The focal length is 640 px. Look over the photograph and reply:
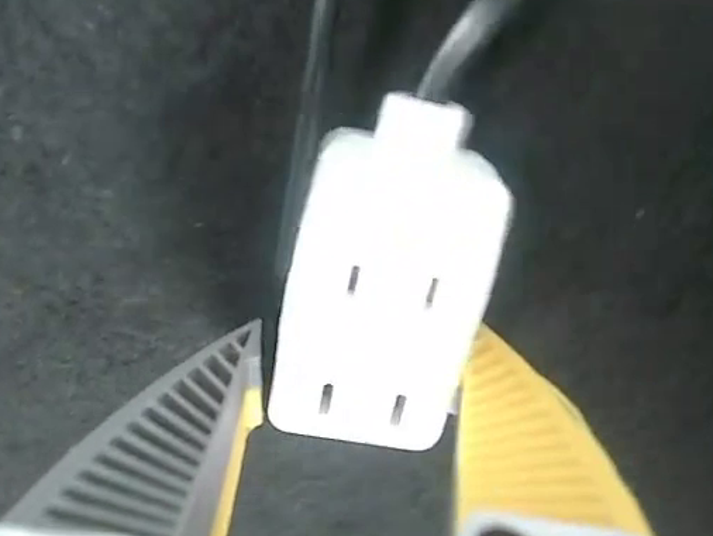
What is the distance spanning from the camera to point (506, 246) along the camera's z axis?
0.381ft

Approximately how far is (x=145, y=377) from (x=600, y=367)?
88mm

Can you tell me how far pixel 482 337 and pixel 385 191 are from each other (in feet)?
0.14

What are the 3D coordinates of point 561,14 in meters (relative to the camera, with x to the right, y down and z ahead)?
(0.031, -0.039, 0.100)

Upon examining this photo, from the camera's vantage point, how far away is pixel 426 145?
94 millimetres

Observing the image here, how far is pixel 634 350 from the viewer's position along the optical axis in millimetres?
127

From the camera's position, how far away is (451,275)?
0.09 meters

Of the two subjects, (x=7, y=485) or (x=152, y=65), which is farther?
(x=7, y=485)

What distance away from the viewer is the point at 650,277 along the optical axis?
121mm

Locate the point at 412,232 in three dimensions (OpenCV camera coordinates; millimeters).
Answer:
(8, -5, 90)

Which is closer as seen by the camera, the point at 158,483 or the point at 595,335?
the point at 158,483

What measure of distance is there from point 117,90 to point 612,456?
11.9 cm

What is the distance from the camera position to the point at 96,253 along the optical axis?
112 millimetres

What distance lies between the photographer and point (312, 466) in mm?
136

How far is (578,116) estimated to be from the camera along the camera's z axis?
0.11 m

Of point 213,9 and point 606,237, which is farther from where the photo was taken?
point 606,237

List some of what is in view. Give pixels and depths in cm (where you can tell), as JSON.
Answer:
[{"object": "bench", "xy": [37, 124], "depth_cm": 10.1}, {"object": "white outlet socket", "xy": [391, 292], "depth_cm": 9.4}, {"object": "black cord", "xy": [489, 9]}]

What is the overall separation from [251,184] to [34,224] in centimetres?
3.9
